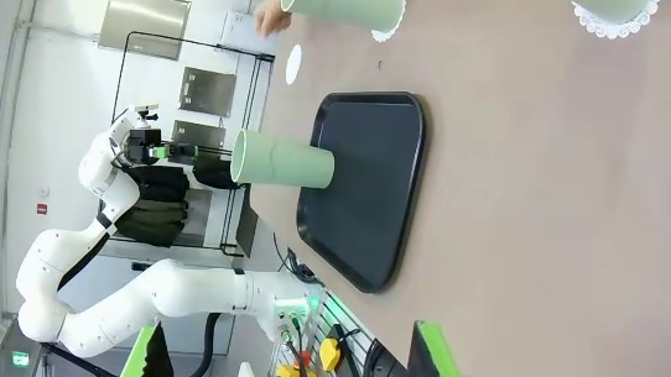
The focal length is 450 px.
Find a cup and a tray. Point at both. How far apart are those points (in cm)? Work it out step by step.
Cup: at (266, 158), depth ≈ 68.4 cm
Tray: at (354, 220), depth ≈ 64.7 cm
Difference in the image plane ≈ 16.0 cm
Depth difference = 68.4 − 64.7 = 3.7 cm
Total distance = √(difference in the image plane² + depth difference²) = √(16.0² + 3.7²) = 16.4 cm
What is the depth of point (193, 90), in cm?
418.6
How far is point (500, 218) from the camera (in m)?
0.383
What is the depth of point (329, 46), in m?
0.814
